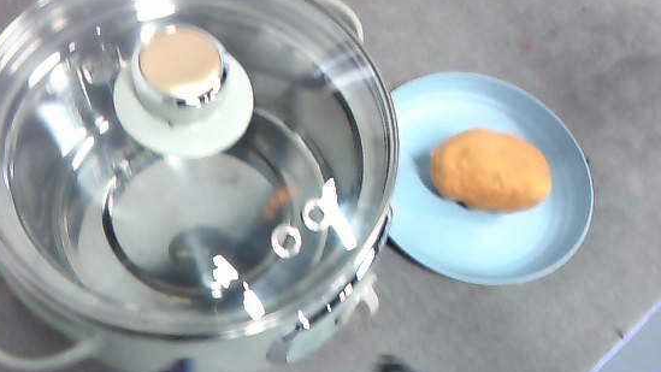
(1) how far is the plate @ (490, 248) from the lid @ (181, 142) in real life
a) 29.2 centimeters b) 83.4 centimeters c) 58.8 centimeters d) 41.4 centimeters
Solution: a
(2) Quick one: is the potato @ (483, 167) under 10 centimeters wide?
a) Yes b) No
Solution: a
(3) What is the longest dimension of the potato @ (483, 167)?
a) 4.2 centimeters b) 8.9 centimeters
Solution: b
(4) closer one? the plate @ (490, 248) / the lid @ (181, 142)
a) the plate b) the lid
Solution: b
(5) How far does the potato @ (483, 167) lie from the point of view of this shot?
a) 42.7 centimeters b) 21.7 centimeters
Solution: a
